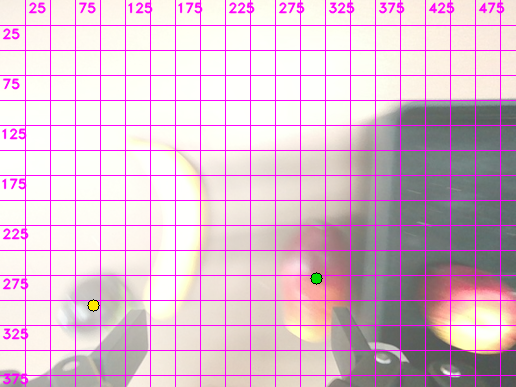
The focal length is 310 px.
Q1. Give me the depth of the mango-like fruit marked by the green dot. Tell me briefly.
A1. Somewhere near 274 mm.

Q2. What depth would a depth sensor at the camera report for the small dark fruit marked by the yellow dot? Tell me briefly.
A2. 311 mm, roughly.

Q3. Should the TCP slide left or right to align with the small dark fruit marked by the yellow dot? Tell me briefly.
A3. From what I can see, left.

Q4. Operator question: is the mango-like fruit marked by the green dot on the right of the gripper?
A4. yes

